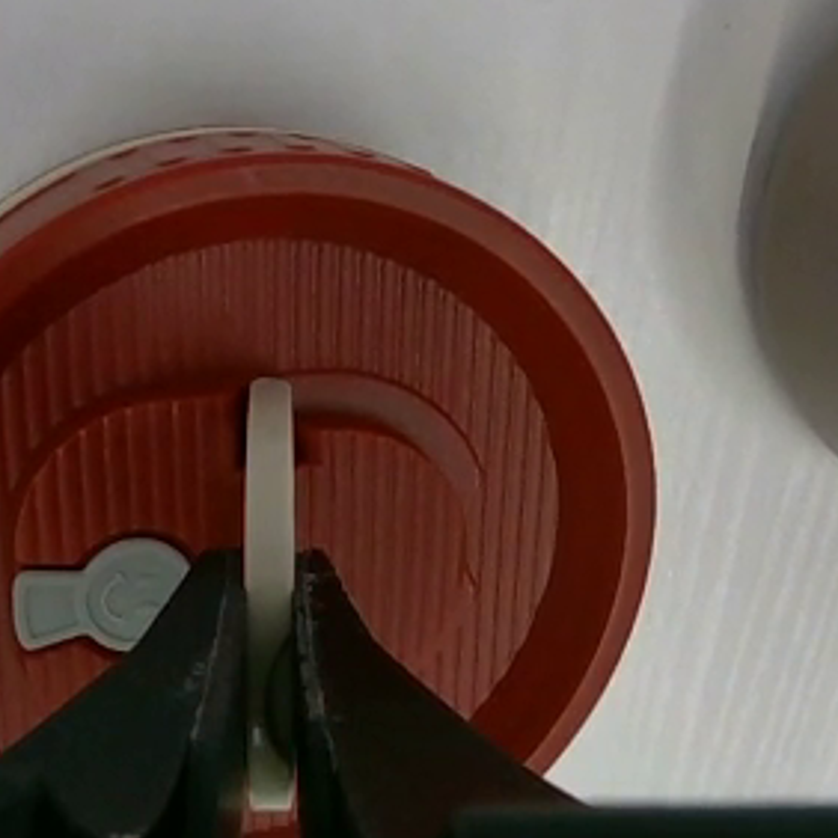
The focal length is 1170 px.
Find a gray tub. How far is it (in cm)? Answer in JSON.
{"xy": [836, 221], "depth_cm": 19.6}
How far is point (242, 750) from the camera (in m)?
0.089
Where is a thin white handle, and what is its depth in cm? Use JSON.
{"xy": [271, 456], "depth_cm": 14.1}
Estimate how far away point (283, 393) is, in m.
0.147
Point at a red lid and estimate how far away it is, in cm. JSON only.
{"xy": [479, 396], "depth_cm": 16.0}
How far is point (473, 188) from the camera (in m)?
0.214
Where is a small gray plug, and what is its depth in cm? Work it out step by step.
Pixel: (93, 595)
Endpoints: (101, 551), (101, 643)
Size in the image = 643 - 551 = 92 px
True size ≈ 1.2 cm
Distance = focal length * true size / size in the image = 1170 * 1.2 / 92 = 15.3 cm
